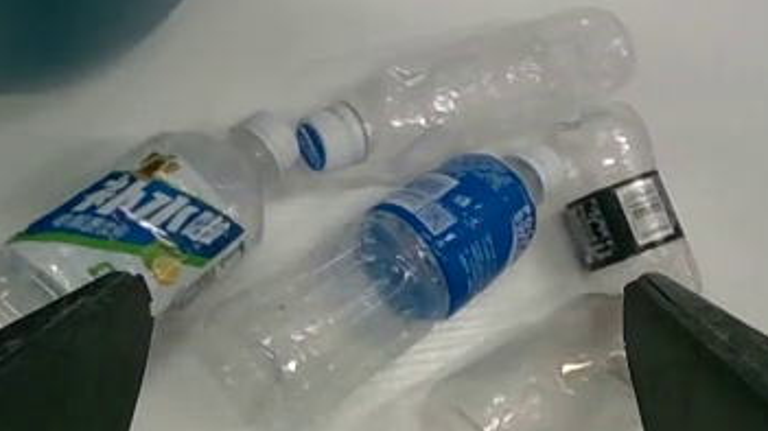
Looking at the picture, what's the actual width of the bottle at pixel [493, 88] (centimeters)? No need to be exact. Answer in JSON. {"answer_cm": 5}
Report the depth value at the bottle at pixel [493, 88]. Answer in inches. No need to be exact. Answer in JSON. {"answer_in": 17}
